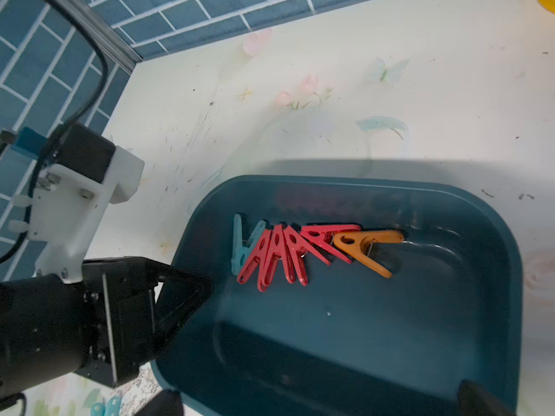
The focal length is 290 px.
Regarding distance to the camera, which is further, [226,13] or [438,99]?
[226,13]

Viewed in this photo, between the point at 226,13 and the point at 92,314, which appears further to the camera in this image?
the point at 226,13

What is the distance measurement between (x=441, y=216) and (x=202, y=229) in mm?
198

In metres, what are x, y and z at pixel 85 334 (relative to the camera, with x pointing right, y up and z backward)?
(-0.113, -0.072, -0.182)

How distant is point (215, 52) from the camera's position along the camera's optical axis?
0.516 m

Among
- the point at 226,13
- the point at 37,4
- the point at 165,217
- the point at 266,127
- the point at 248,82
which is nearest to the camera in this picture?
the point at 266,127

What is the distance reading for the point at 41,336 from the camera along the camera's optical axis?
164 millimetres

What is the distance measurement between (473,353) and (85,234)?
0.264 m

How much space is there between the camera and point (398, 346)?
0.197 m

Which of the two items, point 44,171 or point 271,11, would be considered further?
point 271,11

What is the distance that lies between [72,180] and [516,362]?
0.264 m

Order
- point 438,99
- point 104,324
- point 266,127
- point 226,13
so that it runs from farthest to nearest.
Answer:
point 226,13 → point 266,127 → point 438,99 → point 104,324

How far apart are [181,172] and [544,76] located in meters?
0.416

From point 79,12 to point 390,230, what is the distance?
68.6cm

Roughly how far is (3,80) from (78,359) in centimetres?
55.2

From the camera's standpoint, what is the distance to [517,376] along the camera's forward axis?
0.377ft

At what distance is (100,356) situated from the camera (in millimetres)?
181

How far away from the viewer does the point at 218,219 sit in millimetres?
275

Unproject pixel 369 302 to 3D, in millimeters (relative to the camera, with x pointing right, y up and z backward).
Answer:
(76, -72, -221)

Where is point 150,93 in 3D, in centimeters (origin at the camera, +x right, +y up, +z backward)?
(-22.5, 19.1, -57.3)

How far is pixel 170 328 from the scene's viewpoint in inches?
8.31

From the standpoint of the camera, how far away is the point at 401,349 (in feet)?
0.639

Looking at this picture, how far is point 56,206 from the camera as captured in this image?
19.4cm
